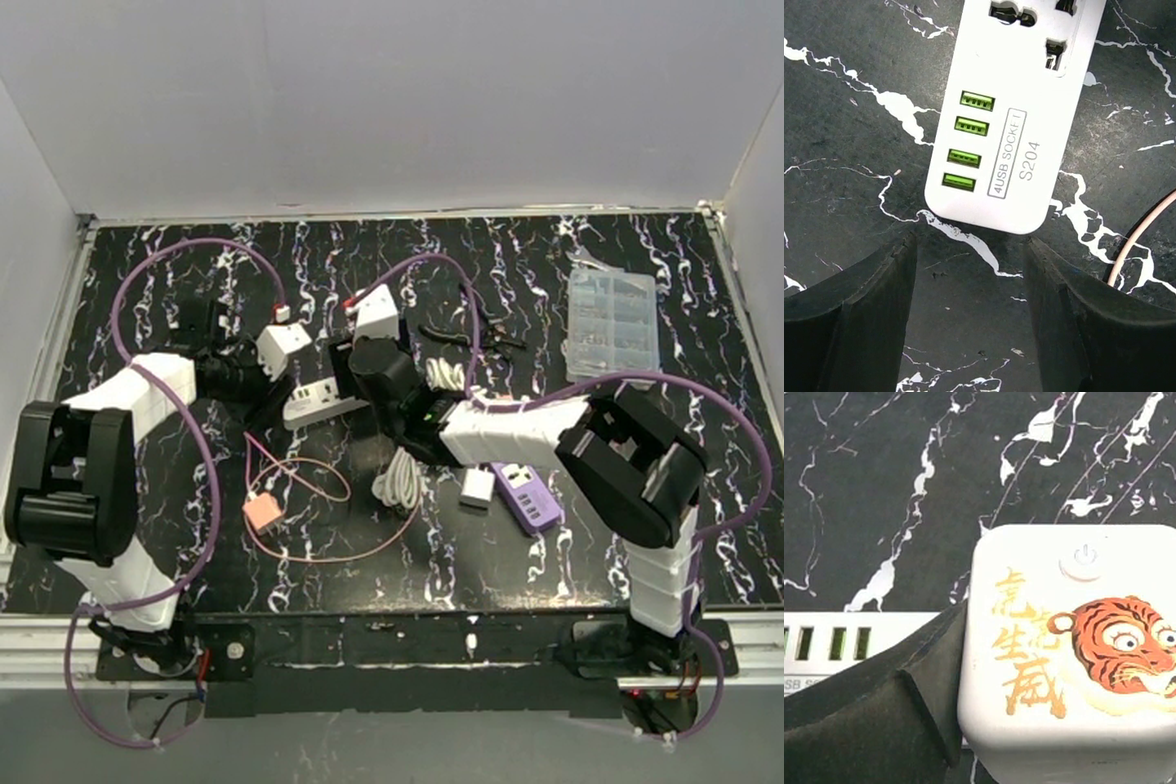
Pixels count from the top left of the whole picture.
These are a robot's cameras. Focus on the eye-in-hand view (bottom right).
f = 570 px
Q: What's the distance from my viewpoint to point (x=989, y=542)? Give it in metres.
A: around 0.143 m
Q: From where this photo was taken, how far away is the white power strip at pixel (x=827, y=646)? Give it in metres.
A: around 0.233 m
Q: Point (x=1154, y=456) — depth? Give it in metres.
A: around 0.262 m
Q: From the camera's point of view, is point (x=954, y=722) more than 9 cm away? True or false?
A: true
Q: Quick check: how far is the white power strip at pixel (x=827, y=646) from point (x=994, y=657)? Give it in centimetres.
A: around 12.0 cm
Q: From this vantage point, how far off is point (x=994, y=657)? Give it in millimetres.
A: around 128 mm
